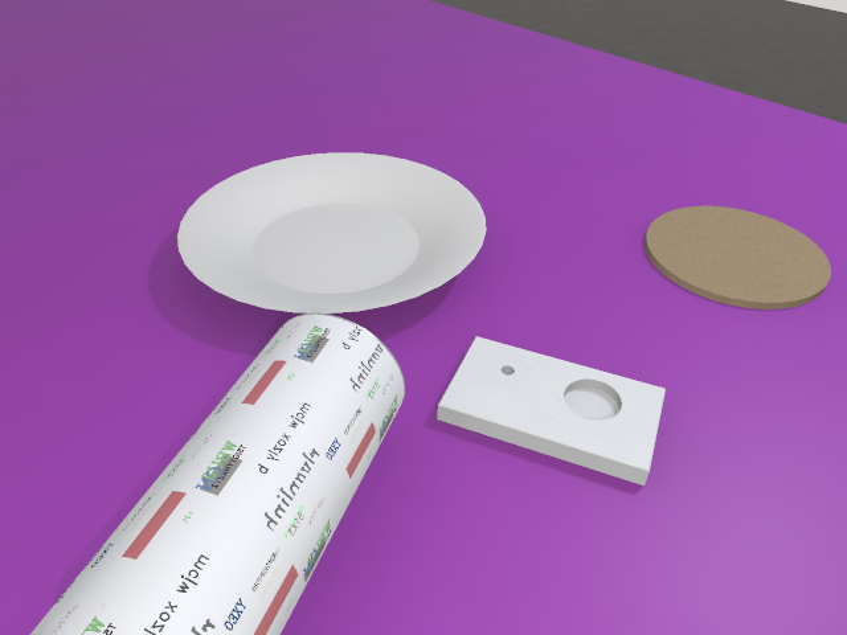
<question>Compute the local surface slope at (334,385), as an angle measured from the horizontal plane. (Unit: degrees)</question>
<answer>30</answer>
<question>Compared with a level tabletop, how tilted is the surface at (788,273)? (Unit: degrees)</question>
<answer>0</answer>
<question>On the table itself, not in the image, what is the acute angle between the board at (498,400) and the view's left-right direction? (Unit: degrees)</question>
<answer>23</answer>
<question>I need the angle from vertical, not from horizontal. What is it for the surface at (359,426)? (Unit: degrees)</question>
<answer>27</answer>
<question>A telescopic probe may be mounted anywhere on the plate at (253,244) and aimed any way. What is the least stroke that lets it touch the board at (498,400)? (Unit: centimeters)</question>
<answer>2.9</answer>
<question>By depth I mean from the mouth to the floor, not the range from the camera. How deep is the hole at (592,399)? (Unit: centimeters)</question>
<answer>0.5</answer>
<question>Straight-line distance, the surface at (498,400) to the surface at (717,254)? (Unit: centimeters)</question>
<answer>16.9</answer>
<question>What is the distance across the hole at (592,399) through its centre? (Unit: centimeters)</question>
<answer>2.3</answer>
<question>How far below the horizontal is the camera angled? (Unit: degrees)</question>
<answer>39</answer>
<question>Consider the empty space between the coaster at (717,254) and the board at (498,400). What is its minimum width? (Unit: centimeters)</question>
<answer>8.3</answer>
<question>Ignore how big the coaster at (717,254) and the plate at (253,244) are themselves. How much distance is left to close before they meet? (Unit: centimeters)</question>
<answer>9.0</answer>
